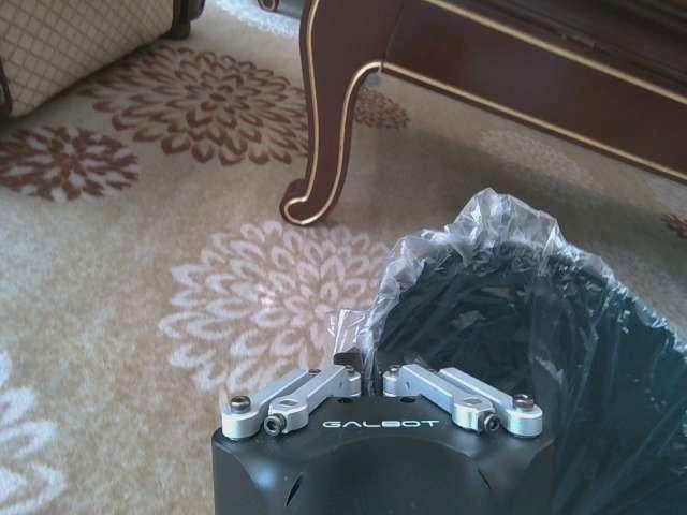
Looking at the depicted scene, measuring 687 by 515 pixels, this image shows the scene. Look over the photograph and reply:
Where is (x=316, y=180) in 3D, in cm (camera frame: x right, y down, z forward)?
(-4.9, -13.7, 70.7)

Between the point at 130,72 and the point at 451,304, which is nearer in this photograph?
the point at 451,304

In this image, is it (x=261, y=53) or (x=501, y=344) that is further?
(x=261, y=53)

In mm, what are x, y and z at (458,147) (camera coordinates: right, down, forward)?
(340, -347, 1267)

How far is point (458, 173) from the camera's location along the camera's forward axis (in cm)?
113.7

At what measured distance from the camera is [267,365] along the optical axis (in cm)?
54.7

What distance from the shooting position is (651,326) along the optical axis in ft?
0.821

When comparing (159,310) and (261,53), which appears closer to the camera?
(159,310)

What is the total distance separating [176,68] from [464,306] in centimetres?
108.7

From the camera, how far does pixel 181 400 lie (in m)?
0.480

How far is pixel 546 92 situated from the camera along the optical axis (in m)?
0.576

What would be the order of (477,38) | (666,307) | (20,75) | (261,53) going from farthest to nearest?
(261,53) > (666,307) > (20,75) > (477,38)

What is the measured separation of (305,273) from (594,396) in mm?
487

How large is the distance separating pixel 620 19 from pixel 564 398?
493 millimetres

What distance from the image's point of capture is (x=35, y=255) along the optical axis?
1.820ft

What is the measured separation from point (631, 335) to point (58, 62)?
903 millimetres

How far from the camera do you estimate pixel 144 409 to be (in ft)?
1.511

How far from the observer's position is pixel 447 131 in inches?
52.36

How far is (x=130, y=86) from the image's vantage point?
3.059 ft

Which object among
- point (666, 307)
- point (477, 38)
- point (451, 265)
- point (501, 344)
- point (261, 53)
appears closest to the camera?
point (451, 265)

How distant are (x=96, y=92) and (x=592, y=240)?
1.214m

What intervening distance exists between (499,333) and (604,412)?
78 mm

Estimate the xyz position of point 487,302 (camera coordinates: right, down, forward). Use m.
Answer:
(0.086, 0.024, 0.256)
